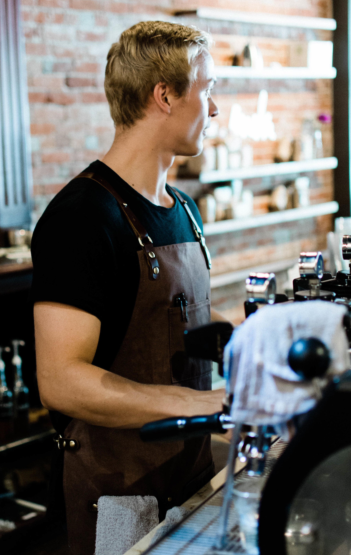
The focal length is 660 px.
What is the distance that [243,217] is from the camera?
445 centimetres

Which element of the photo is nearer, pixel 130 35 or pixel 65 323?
pixel 65 323

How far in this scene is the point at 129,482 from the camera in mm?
1431

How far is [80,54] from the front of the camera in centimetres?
343

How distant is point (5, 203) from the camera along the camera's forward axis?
3.02 meters

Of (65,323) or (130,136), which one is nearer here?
(65,323)

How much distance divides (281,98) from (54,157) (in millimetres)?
2357

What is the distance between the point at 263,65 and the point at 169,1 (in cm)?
112

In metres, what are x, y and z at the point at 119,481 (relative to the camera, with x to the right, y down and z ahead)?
(-0.12, 0.44, 1.43)

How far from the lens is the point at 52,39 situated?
3.27 meters

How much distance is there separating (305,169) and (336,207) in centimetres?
66

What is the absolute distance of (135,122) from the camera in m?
1.57

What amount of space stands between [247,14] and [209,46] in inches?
114

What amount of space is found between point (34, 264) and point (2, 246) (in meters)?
1.81

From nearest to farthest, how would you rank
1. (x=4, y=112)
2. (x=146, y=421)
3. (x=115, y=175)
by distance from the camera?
(x=146, y=421) < (x=115, y=175) < (x=4, y=112)

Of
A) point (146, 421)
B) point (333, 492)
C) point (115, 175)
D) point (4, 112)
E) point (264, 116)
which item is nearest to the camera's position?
point (333, 492)

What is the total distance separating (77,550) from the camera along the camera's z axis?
147 cm

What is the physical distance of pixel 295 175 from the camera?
5227 mm

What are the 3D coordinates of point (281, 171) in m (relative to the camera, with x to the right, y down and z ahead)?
(0.75, -0.75, 4.62)

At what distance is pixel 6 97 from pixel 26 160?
0.97ft

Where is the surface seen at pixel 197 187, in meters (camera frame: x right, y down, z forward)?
(0.14, -0.58, 4.25)

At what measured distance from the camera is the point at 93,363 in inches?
55.4

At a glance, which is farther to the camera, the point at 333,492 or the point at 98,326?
the point at 98,326
